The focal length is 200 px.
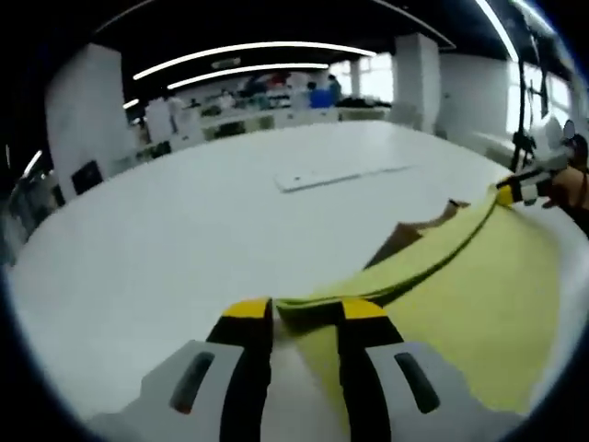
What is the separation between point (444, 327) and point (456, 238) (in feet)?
0.33

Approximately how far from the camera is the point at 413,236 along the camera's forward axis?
0.536 feet

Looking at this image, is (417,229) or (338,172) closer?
(417,229)

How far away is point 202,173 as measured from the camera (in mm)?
373

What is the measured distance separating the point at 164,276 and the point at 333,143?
1.573ft

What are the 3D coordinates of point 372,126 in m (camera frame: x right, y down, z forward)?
(0.307, -0.392, 0.753)

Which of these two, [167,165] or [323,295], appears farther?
[167,165]

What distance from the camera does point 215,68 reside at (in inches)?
159.77

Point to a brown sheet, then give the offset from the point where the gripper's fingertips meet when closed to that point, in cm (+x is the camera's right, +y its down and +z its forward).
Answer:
(405, 238), offset (9.9, -3.1, 3.9)

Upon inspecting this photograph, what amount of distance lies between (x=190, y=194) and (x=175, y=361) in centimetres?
29.4

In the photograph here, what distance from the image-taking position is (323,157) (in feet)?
1.25

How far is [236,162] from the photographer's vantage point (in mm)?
409

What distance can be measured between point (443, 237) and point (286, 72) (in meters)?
6.46

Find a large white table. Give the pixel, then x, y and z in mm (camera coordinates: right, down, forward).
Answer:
(184, 239), at (-131, 26, 189)

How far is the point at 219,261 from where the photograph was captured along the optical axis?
0.527 ft

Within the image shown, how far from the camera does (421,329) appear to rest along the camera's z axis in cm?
9.0

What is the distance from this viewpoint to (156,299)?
0.12 metres

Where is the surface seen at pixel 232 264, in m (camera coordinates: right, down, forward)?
(-0.060, 0.041, 0.158)

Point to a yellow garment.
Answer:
[479, 304]
